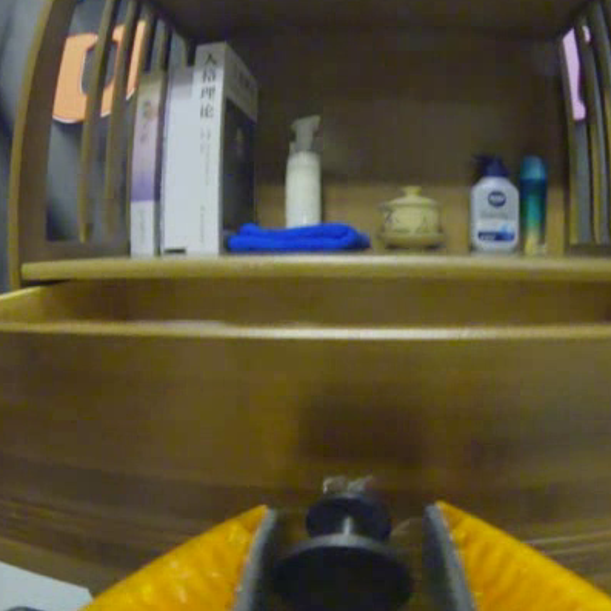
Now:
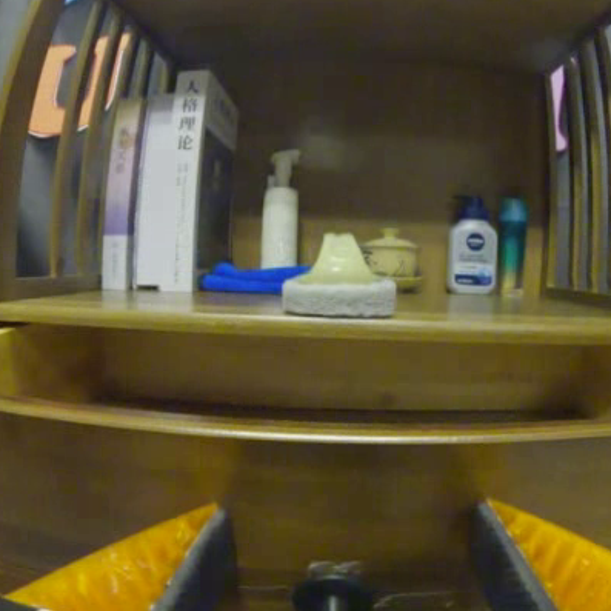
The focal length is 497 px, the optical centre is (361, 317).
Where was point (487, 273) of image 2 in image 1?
[509, 229]
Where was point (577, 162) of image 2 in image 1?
[593, 121]
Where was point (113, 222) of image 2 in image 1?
[139, 189]
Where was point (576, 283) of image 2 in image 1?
[598, 237]
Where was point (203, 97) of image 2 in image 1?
[222, 68]
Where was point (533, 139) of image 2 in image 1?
[549, 103]
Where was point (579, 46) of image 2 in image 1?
[586, 10]
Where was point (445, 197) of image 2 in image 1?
[465, 158]
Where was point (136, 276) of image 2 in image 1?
[163, 239]
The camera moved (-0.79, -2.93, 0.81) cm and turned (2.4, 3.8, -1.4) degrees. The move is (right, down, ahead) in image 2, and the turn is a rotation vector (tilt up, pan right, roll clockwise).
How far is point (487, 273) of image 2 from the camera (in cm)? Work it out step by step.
Match in image 1: (509, 229)
Lens distortion: too large to triangulate
Depth by eye ≈ 61.7 cm
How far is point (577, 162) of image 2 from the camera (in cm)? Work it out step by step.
Match in image 1: (593, 121)
Lens distortion: too large to triangulate
Depth by eye ≈ 51.7 cm
